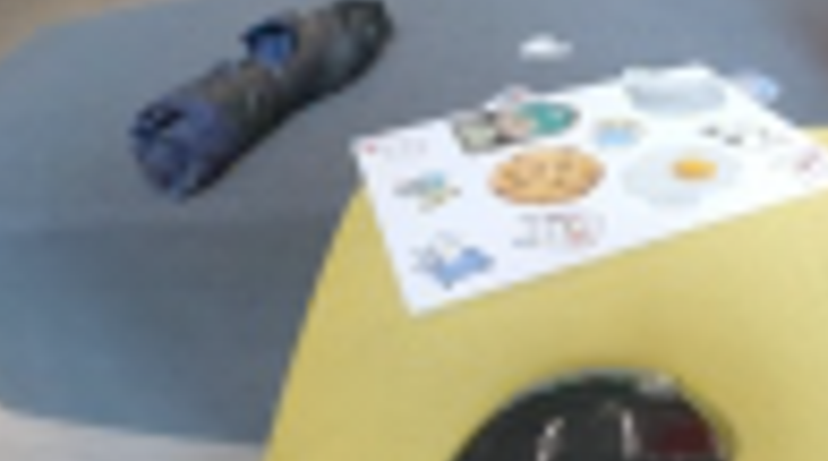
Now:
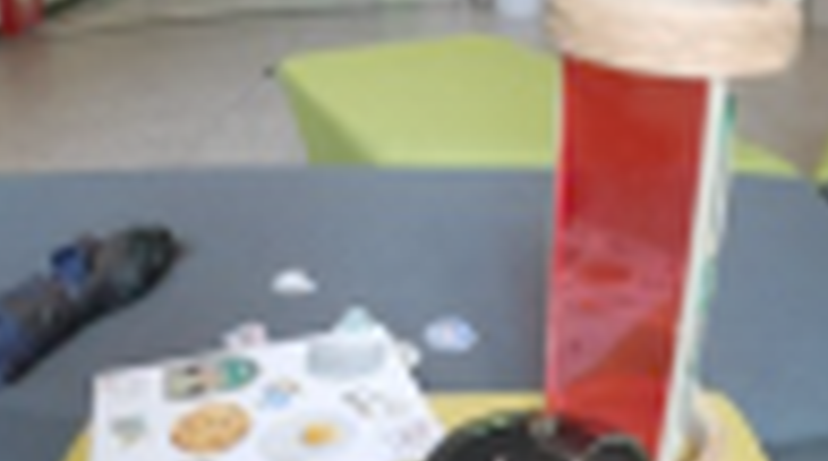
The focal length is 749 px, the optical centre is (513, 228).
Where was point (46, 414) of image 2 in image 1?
[261, 217]
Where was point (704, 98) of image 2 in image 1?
out of view
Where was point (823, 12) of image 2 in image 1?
out of view
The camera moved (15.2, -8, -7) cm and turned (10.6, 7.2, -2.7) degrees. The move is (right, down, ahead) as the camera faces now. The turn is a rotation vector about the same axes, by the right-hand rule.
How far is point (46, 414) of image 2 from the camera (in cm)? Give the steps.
Same point in image 1: (261, 217)
Lens distortion: too large to triangulate
Depth ≈ 48.9 cm
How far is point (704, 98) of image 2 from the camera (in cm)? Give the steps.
Same point in image 1: out of view, so can't triangulate
Depth ≈ 26.7 cm
